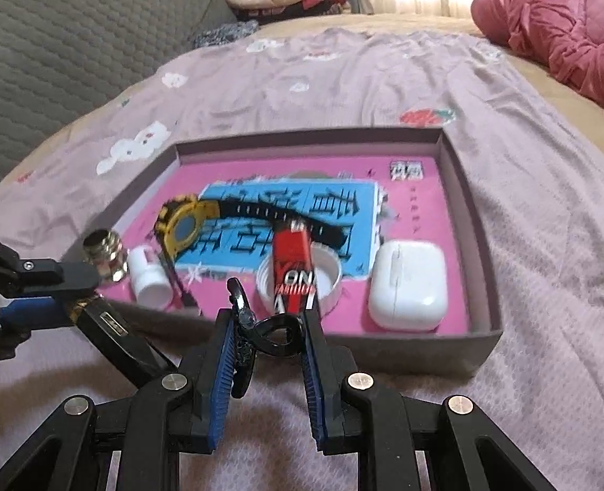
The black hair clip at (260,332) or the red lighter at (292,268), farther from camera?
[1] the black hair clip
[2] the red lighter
2
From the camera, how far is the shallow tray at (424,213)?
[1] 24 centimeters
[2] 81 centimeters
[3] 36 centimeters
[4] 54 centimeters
1
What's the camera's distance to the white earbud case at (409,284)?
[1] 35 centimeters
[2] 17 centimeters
2
